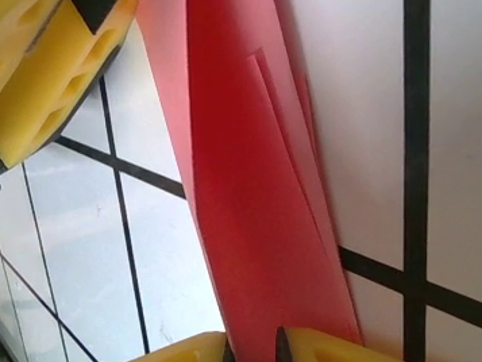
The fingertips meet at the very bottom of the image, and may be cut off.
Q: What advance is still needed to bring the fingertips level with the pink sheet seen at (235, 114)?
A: Approximately 1.7 centimeters
